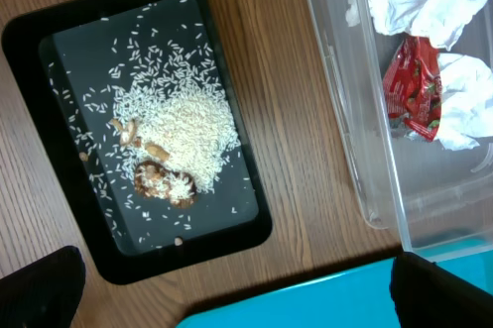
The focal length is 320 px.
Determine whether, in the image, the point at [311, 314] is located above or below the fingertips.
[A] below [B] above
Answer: A
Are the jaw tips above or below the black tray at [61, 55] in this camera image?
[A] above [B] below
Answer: B
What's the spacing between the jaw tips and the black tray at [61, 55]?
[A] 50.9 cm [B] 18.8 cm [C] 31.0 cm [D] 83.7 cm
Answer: C
